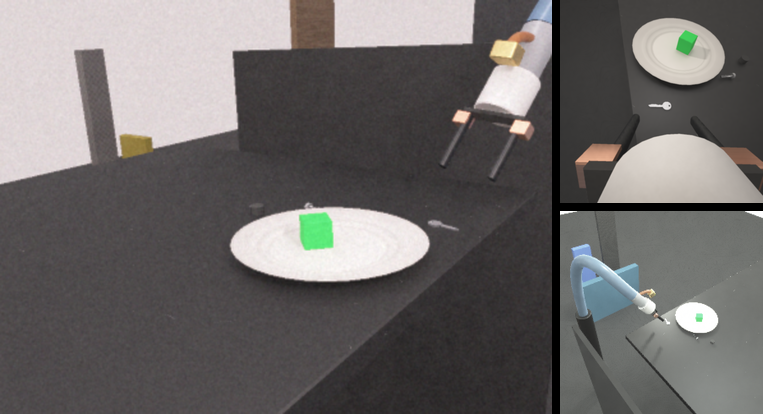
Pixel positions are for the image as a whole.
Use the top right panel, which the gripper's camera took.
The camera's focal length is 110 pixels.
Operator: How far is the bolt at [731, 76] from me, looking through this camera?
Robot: 10.9 in
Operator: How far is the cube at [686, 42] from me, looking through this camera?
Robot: 10.6 in
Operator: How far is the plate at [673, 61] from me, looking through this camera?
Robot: 11.2 in
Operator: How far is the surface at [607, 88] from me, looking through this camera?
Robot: 48.6 in
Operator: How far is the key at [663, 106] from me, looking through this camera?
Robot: 9.1 in
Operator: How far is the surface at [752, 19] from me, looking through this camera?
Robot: 16.6 in
